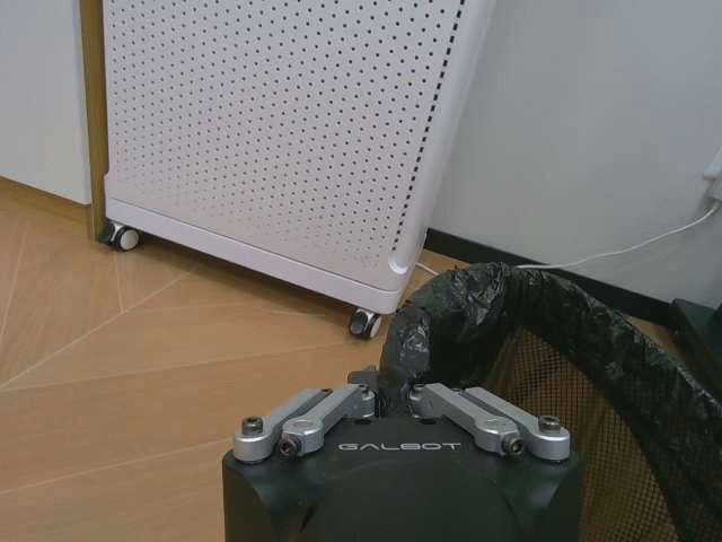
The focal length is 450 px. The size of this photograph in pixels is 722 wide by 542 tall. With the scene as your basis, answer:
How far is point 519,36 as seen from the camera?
93.4cm

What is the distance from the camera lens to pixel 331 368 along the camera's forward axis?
67.5 cm

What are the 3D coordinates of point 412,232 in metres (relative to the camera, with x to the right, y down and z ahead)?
(0.076, -0.070, 0.682)

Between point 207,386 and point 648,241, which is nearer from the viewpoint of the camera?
point 207,386

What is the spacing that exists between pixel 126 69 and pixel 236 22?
209 millimetres

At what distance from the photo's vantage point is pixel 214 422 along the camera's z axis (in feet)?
1.762

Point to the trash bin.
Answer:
(588, 440)

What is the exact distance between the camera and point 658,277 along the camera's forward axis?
40.95 inches

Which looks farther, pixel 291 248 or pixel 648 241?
pixel 648 241

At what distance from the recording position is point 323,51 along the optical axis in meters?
0.594

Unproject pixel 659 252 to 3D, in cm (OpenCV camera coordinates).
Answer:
(68.5, -5.9, 101.9)

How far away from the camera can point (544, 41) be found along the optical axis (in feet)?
3.034

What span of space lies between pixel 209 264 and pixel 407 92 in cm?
50.0

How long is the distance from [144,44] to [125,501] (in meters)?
0.622

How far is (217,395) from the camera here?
57.6 centimetres

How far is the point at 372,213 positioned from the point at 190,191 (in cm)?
31.6

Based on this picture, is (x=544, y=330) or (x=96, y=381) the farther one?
(x=96, y=381)

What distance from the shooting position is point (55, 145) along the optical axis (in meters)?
0.763
